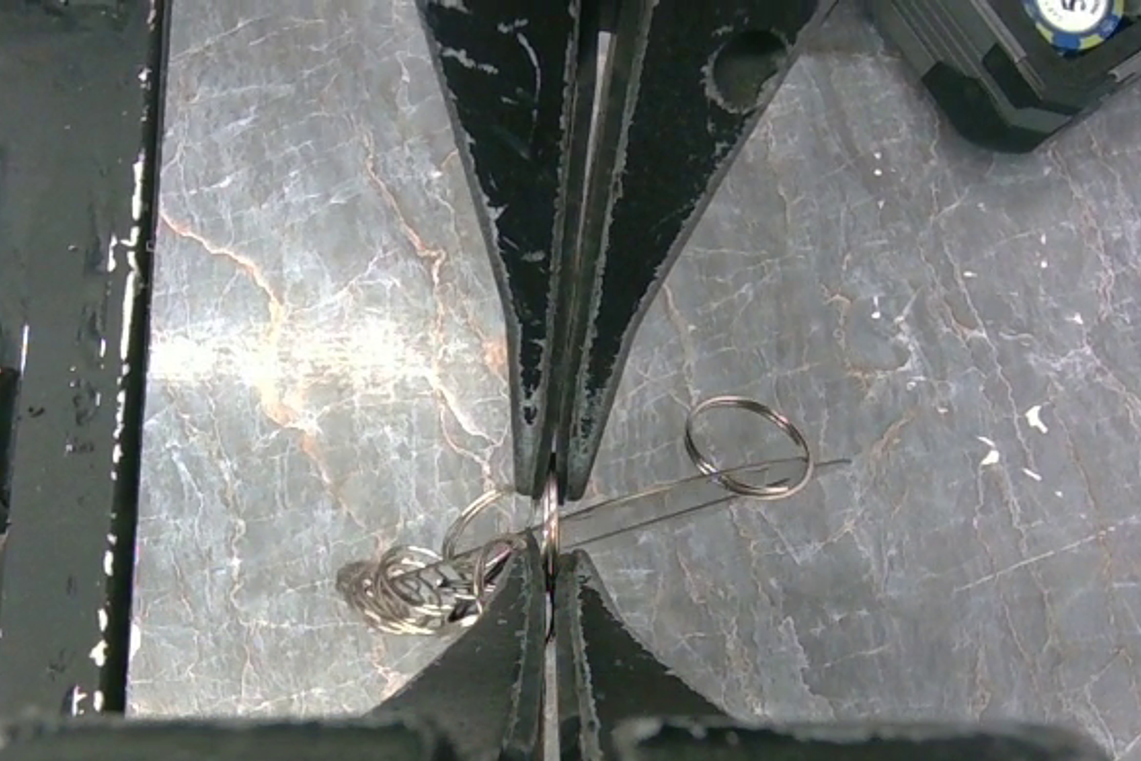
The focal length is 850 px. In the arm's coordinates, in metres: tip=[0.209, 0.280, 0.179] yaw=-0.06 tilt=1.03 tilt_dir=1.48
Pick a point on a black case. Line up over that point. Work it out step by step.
Black case: at (1011, 88)
Going straight down, the gripper lands at: (528, 581)
Error right in the image ≈ 0.170 m
Error up in the image ≈ 0.174 m
Image right, in the arm's axes = (cos(yaw), sin(yaw)) = (cos(-0.06), sin(-0.06)) = (0.998, -0.060)
Image up, in the arm's axes = (-sin(yaw), cos(yaw)) = (0.060, 0.998)
Move = error right * image right + error up * image up = 0.170 * (0.998, -0.060) + 0.174 * (0.060, 0.998) = (0.180, 0.163) m
Target = tip + move = (0.209, 0.280) + (0.180, 0.163) = (0.389, 0.443) m
Length of the move = sqrt(0.180^2 + 0.163^2) = 0.243 m
Lined up before moving (within 0.02 m)? 0.243 >= 0.02, so no
